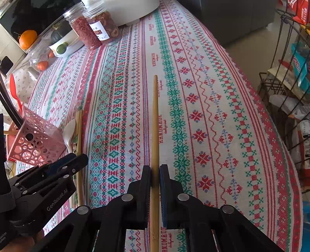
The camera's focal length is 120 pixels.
So how far away from us is pixel (68, 86) in this picture? -> 299 mm
How far off is pixel (208, 193) from whoever took this picture? -> 138 mm
I'm trying to figure out how much farther back pixel (177, 106) is than pixel (229, 169). Any idea? -> 55 mm
In this picture, how far from the camera is pixel (118, 192)? -> 170 mm
